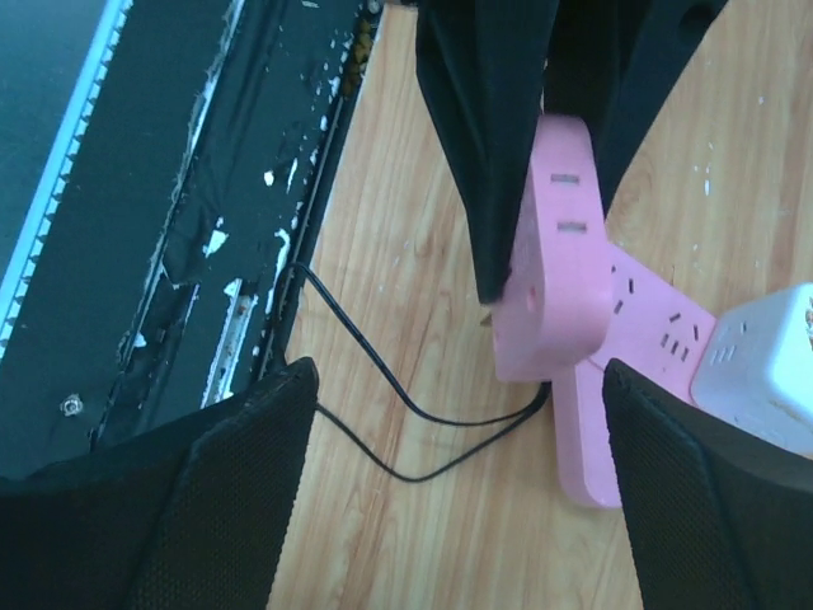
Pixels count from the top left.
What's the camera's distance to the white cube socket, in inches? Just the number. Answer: 8.7
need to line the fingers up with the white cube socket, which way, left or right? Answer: right
